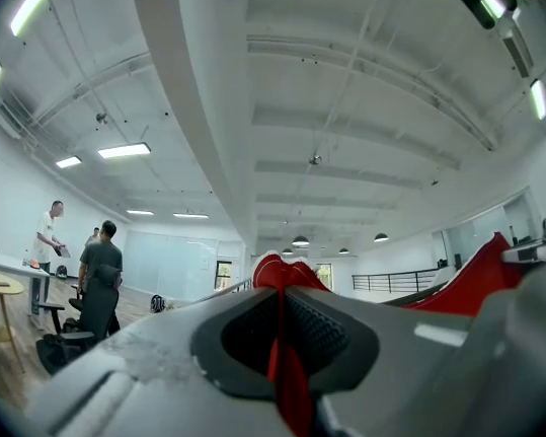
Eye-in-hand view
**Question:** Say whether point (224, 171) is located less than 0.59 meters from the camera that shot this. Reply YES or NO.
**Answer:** NO

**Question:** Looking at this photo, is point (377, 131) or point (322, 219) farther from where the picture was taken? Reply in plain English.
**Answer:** That's point (322, 219).

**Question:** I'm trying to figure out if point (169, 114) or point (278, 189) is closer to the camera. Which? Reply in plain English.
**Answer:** Looks like point (169, 114).

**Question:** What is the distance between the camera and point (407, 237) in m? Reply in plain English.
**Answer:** Estimated at 4.68 meters.

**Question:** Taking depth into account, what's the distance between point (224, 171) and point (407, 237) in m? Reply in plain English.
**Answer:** Straight line: 6.58 meters.

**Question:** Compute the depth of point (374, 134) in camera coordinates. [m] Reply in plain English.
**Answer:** 2.38 meters, roughly.

